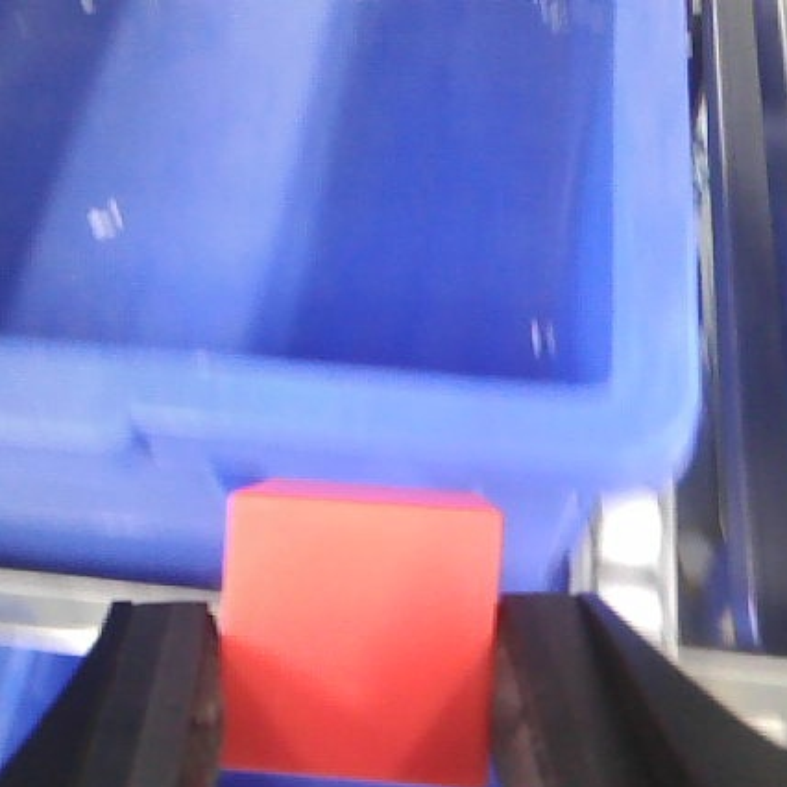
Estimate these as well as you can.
The physical width of the red block comes out to 3.3cm.
